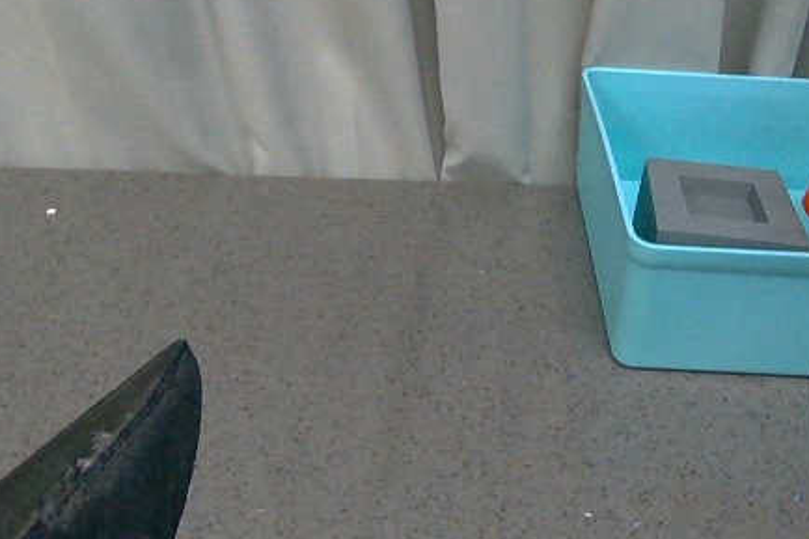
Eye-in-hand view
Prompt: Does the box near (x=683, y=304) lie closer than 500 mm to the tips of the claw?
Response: Yes

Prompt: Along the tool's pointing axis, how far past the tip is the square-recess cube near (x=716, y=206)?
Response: 0.347 m

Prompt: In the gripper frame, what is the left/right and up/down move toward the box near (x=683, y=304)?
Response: Right 0.135 m and down 0.188 m

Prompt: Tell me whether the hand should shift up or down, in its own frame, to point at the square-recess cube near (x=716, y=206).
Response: Down

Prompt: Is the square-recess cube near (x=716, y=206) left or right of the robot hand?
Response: Right

